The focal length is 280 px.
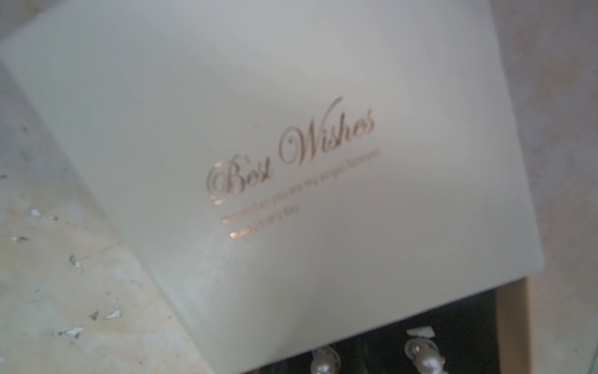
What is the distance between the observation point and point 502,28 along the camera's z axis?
3.19 inches

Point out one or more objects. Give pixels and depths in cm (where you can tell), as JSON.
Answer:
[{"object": "black-lined tray", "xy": [516, 358]}, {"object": "cream jewelry box", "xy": [266, 135], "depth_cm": 6.2}]

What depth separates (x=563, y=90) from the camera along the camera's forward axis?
8.3 cm

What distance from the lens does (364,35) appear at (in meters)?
0.056

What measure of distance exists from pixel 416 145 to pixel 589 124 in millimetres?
77

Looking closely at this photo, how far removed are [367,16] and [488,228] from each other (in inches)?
1.99

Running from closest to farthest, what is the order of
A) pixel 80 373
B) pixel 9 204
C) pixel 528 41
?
pixel 528 41 < pixel 9 204 < pixel 80 373

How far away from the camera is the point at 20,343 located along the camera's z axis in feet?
0.454

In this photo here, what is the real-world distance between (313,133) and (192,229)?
35 millimetres

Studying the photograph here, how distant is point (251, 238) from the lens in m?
0.066

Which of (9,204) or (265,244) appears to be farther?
(9,204)

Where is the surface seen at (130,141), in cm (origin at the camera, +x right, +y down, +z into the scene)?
(-3.7, -0.9, 6.6)

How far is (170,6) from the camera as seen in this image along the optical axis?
5.8 centimetres

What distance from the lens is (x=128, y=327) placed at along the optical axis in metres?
0.129

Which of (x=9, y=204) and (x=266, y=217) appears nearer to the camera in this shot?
(x=266, y=217)

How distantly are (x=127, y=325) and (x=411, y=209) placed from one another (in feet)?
0.434

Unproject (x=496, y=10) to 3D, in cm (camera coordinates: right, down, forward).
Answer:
(6.0, -5.0, 8.0)

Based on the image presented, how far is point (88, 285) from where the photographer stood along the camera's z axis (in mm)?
125
